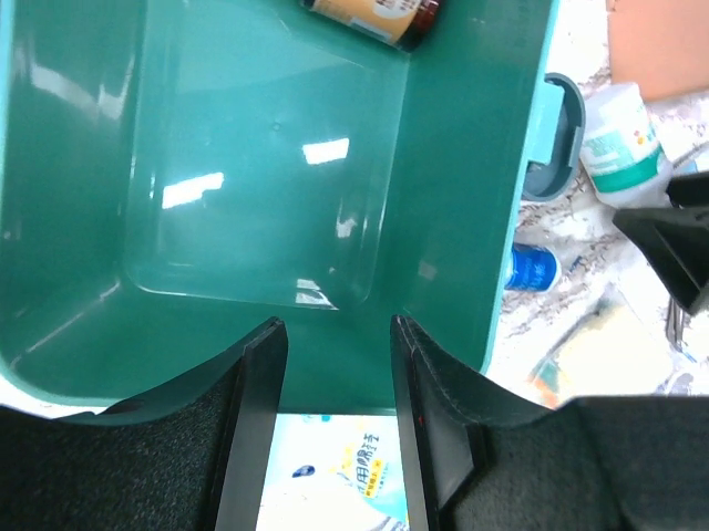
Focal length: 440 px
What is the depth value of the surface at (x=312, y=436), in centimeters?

24.4

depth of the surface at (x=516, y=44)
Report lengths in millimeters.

154

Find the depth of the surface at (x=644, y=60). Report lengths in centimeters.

27.3

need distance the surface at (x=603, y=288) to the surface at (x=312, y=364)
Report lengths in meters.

0.251

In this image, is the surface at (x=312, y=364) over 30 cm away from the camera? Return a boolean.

False

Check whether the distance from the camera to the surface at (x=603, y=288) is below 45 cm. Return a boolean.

True

